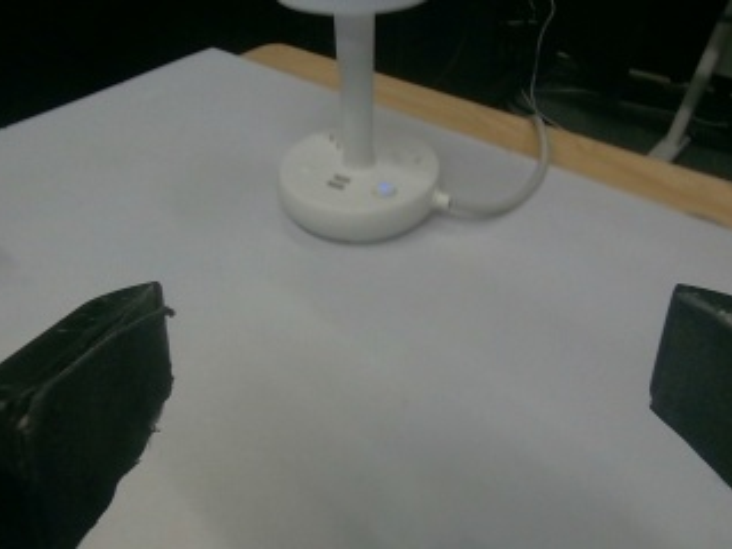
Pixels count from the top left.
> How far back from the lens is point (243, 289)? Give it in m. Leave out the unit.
0.309
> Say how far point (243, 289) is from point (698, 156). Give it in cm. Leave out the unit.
180.5
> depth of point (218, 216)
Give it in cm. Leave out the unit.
36.4
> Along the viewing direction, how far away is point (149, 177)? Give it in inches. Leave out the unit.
15.8
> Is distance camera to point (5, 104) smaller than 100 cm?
Yes.
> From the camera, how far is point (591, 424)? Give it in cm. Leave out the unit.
24.0
